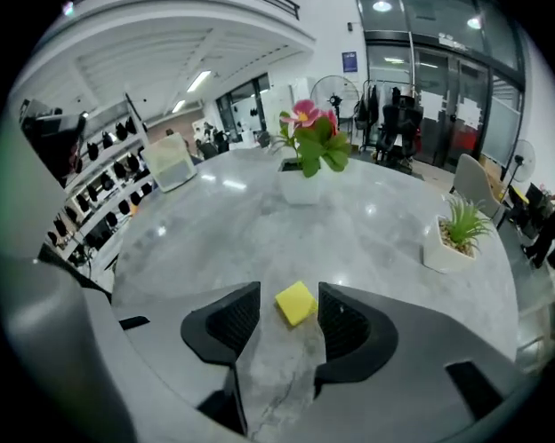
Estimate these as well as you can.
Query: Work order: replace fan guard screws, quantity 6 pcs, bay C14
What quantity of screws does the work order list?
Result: 6 pcs
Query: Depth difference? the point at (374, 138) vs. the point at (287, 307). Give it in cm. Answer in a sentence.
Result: The point at (374, 138) sits 222.9 centimetres further back.
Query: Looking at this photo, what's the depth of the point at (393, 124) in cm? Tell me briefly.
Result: Maybe 113.5 centimetres.
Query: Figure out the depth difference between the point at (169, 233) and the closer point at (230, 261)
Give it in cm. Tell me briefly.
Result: Roughly 7.7 centimetres farther from the camera.
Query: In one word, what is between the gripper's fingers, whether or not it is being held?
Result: Block
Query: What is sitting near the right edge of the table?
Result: It is a spiky green plant in a white pot.
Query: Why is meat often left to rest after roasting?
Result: Resting helps the meat keep more of its juices when it is cut.
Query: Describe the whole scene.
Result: A gripper with two dark fingers is over a grey marbled table, with a small yellow block between the fingers. Two potted plants stand on the table, one with pink flowers and one with spiky green leaves. Behind it is a bright indoor space with shelves on the left, a standing fan and glass doors.
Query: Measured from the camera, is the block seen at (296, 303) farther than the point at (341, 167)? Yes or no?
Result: no
